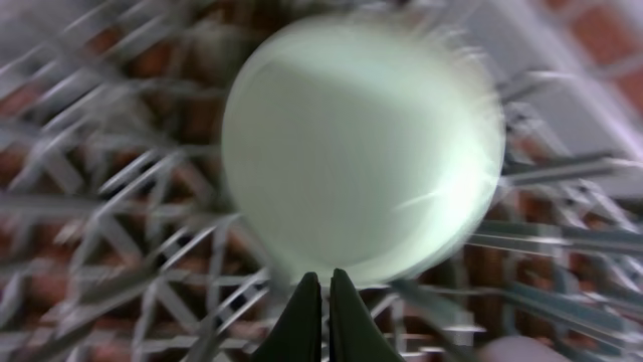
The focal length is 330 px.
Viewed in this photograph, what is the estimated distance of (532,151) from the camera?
22.3 centimetres

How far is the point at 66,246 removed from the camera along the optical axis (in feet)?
0.637

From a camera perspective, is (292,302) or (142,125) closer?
(292,302)

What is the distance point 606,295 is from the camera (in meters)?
0.216

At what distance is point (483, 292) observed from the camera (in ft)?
0.684

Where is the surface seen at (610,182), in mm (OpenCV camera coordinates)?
(192, 2, 213)

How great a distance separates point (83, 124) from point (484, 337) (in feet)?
0.940

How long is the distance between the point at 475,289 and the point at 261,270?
135mm

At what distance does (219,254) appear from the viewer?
19.9cm

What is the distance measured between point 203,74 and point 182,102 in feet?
0.074

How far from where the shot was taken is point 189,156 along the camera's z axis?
20.2cm

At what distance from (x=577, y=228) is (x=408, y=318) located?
0.401 feet

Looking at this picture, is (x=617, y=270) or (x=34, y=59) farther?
(x=617, y=270)

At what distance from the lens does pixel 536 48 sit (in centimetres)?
18.8

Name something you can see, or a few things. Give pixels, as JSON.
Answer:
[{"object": "mint bowl", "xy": [363, 141]}]

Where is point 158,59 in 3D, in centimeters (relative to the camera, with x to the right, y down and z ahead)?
(-10.3, -7.7, 20.9)

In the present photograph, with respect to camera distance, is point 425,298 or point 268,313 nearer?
point 425,298

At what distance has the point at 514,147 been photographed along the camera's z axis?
0.223 metres
